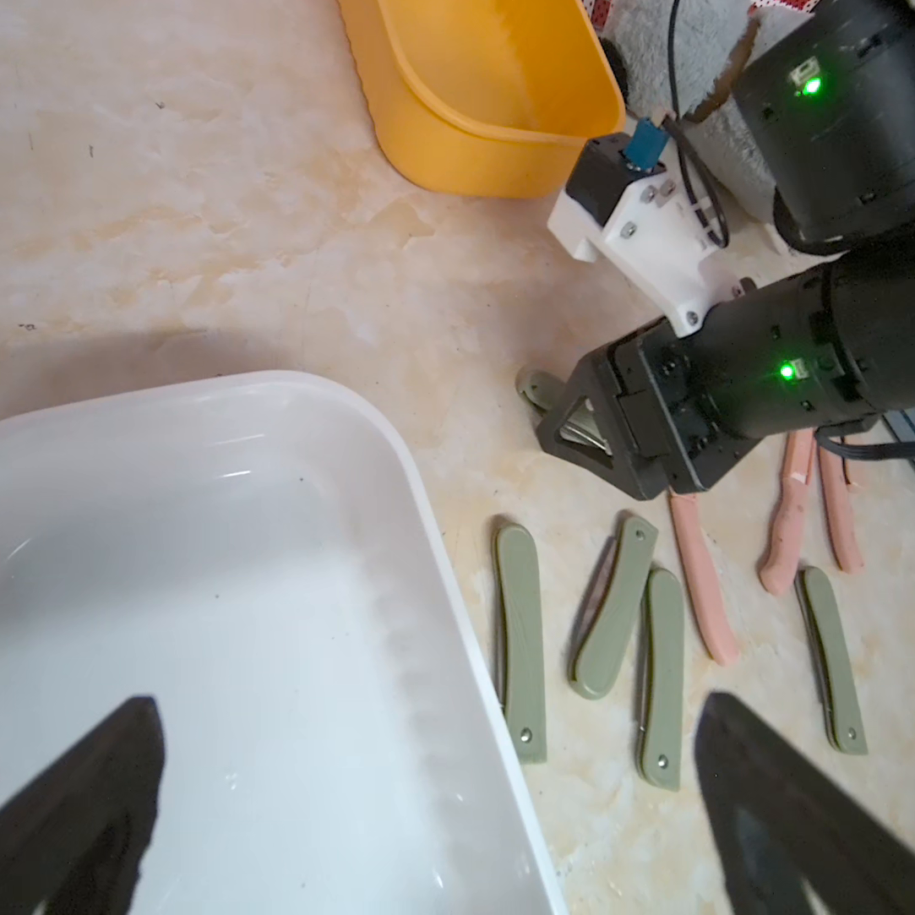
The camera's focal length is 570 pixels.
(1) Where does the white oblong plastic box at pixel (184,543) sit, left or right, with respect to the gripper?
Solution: left
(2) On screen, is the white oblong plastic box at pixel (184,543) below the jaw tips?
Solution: no
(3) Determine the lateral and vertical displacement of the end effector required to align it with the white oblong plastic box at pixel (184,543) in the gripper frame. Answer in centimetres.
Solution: left 9.8cm, then down 6.6cm
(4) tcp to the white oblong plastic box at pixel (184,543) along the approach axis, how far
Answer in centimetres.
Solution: around 12.2cm
